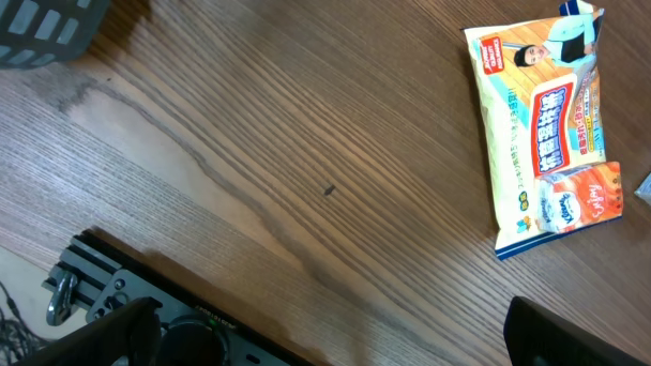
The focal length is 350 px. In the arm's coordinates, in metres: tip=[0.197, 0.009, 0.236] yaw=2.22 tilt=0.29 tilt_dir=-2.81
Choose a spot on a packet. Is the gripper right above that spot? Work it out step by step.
Packet: at (532, 57)
Going straight down, the gripper lands at: (308, 181)
Offset right in the picture ≈ 0.185 m
Offset up in the picture ≈ 0.111 m
Picture right, in the arm's axes = (cos(yaw), sin(yaw)) = (cos(2.22), sin(2.22)) = (-0.605, 0.797)
Picture up, in the arm's axes = (-sin(yaw), cos(yaw)) = (-0.797, -0.605)
Move = offset right * picture right + offset up * picture up = 0.185 * (-0.605, 0.797) + 0.111 * (-0.797, -0.605) = (-0.200, 0.080) m
Goal = tip + move = (0.197, 0.009) + (-0.200, 0.080) = (-0.003, 0.089) m
Length of the move = sqrt((-0.200)^2 + 0.080^2) = 0.215 m
Lined up (within 0.02 m)? 0.215 >= 0.02, so no
